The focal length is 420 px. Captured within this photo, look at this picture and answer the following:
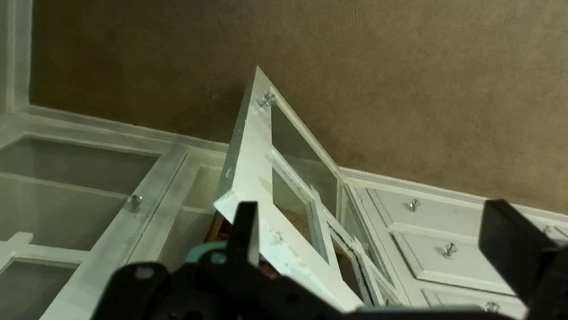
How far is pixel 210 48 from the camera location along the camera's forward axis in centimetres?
118.0

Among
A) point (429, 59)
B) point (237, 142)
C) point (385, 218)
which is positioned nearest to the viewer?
point (237, 142)

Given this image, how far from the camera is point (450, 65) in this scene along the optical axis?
1.20m

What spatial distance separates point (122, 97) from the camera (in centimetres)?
124.0

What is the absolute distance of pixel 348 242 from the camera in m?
0.67

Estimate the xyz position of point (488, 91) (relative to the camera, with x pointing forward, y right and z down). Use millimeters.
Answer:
(1231, 608, -203)

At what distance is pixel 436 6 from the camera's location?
113.9cm

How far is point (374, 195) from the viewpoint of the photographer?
1.22 metres

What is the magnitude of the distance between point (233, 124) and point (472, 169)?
0.78 metres

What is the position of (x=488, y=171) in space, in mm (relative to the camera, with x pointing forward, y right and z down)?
(1333, 661, 36)

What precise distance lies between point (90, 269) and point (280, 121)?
1.903 ft

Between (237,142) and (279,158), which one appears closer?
(237,142)

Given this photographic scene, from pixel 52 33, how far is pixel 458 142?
1.23 metres

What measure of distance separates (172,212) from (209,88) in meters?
0.46

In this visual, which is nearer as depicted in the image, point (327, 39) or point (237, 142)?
point (237, 142)

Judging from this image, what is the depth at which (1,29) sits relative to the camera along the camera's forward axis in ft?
3.56

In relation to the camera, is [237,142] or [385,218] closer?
[237,142]

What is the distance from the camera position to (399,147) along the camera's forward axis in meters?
1.30

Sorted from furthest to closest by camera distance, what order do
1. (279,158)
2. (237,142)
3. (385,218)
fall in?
1. (385,218)
2. (279,158)
3. (237,142)

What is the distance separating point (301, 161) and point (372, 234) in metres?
0.30

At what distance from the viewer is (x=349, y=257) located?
2.193 ft

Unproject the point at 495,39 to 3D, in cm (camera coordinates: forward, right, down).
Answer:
(117.3, 60.1, -34.2)

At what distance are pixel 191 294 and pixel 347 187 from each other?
1.06 m
